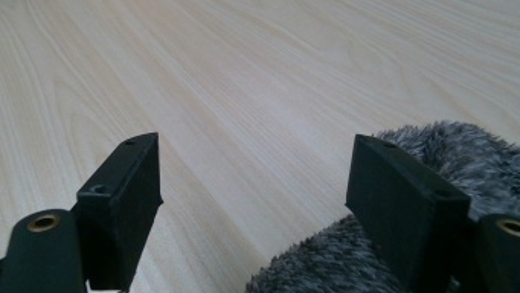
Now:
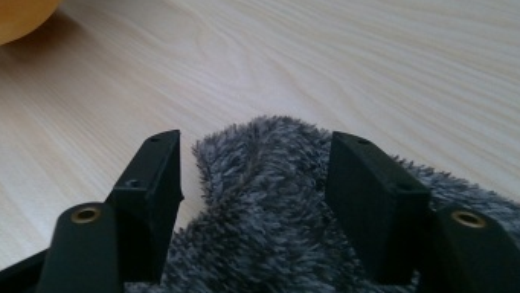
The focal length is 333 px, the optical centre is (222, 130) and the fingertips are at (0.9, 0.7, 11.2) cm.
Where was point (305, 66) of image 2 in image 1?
[464, 87]
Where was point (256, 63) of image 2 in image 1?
[411, 79]
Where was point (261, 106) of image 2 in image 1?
[419, 117]
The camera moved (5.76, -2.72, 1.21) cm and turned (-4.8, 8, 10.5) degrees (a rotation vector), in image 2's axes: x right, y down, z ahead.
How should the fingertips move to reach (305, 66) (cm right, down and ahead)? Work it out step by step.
Same point in image 1: (464, 87)
Lens distortion: small
Without the rotation = (464, 87) rotated by (4.8, -8, -10.5) degrees = (390, 26)
Shift in x = 390 - 305 = 85 px
Pixels from centre = 390 - 222 = 168 px
Depth = (focal length * move right - pixels from centre * move ahead) / shift = (333 * 5.76 - 168 * 1.21) / 85 = (1918.08 - 203.28) / 85 = 1714.8 / 85 = 20.2 cm
Right of the camera = (x - centre x) * depth / focal length = (305 - 222) * 20.2 / 333 = 5.0 cm
Down from the camera = (y - centre y) * depth / focal length = (66 - 130) * 20.2 / 333 = -3.9 cm
From the fingertips = (right, down, depth) - fingertips = (5.0, -3.9, 20.2) - (0.9, 0.7, 11.2) = (4.1, -4.6, 9.0) cm
Between the fingers? no
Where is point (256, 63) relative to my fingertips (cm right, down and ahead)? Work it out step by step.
Same point in image 1: (411, 79)
Lens distortion: small
Without the rotation = (411, 79) rotated by (4.8, -8, -10.5) degrees = (343, 26)
Shift in x = 343 - 256 = 87 px
Pixels from centre = 343 - 222 = 121 px
Depth = (focal length * move right - pixels from centre * move ahead) / shift = (333 * 5.76 - 121 * 1.21) / 87 = (1918.08 - 146.41) / 87 = 1771.67 / 87 = 20.4 cm
Right of the camera = (x - centre x) * depth / focal length = (256 - 222) * 20.4 / 333 = 2.1 cm
Down from the camera = (y - centre y) * depth / focal length = (63 - 130) * 20.4 / 333 = -4.1 cm
From the fingertips = (right, down, depth) - fingertips = (2.1, -4.1, 20.4) - (0.9, 0.7, 11.2) = (1.2, -4.8, 9.2) cm
Between the fingers? no
